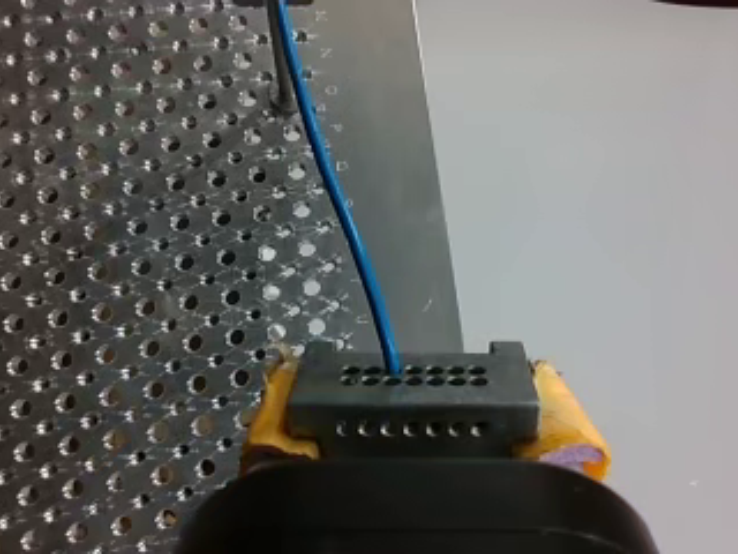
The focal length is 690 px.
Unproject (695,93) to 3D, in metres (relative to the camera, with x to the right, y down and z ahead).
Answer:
(0.183, -0.103, 0.386)

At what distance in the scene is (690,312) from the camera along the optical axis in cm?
36.8

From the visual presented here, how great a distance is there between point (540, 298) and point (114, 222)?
8.60 inches

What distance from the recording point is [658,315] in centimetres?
36.7

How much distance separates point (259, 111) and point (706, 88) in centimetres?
24.8

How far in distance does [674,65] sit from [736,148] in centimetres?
5.8

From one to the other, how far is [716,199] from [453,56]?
16.5cm

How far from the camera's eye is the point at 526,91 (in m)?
0.379

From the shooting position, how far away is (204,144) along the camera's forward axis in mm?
355

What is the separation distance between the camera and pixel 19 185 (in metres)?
0.346

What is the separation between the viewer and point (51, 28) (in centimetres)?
35.9

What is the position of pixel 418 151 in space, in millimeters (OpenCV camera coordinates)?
(26, -65, 362)

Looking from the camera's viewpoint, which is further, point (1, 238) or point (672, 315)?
point (672, 315)

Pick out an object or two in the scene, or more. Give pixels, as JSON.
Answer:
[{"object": "connector", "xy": [413, 393]}]

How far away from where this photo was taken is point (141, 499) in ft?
1.079

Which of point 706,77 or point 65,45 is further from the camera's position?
point 706,77

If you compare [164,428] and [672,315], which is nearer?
[164,428]

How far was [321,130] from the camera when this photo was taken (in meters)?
0.360
